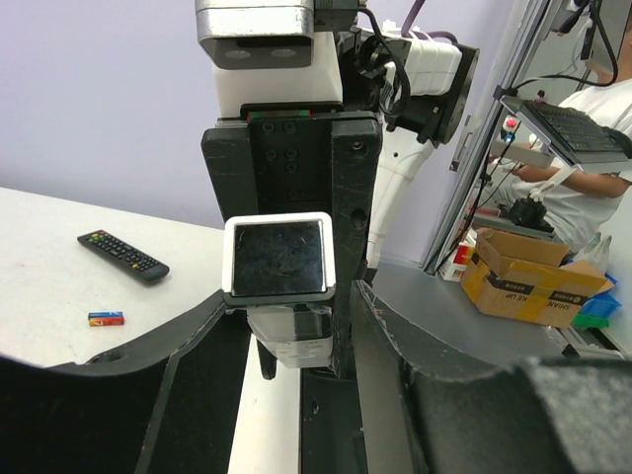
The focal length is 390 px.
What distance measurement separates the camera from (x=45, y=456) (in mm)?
42

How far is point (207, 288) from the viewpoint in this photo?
653mm

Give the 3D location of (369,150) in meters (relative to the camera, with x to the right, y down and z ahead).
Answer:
(0.024, -0.040, 0.170)

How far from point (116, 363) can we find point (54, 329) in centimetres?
54.8

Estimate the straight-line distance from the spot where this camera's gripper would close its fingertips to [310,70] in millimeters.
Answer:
94

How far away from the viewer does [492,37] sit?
2.278 ft

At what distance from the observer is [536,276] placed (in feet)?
2.42

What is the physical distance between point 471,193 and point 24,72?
0.89m

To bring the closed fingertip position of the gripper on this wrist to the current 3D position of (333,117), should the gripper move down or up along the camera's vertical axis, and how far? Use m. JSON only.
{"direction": "up", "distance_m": 0.074}

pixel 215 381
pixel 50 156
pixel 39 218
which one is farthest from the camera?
pixel 50 156

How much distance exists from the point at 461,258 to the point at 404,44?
631 mm

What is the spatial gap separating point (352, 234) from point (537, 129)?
61.2 cm

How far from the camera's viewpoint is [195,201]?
83.0 cm

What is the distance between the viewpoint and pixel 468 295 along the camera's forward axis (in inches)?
32.55

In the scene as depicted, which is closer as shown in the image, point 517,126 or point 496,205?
point 517,126

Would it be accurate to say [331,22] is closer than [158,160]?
Yes

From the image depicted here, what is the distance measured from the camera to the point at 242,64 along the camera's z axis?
0.520ft

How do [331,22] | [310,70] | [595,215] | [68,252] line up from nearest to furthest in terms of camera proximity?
[331,22], [310,70], [68,252], [595,215]

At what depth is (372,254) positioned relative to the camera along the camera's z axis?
1.755 feet

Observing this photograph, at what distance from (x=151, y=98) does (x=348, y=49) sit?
0.59 m

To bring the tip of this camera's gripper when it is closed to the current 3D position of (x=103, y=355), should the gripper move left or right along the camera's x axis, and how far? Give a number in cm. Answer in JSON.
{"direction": "left", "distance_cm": 3.7}

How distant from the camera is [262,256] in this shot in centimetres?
10.2

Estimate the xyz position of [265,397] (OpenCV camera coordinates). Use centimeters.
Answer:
(-6.3, 20.0, 49.6)

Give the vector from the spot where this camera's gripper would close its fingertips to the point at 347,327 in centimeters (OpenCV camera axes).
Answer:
(2.1, 2.5, 4.2)

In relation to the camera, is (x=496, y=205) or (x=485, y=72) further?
(x=496, y=205)

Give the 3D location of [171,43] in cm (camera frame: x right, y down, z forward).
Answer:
(-25.5, -35.3, 68.7)

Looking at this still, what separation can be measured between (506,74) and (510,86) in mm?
22
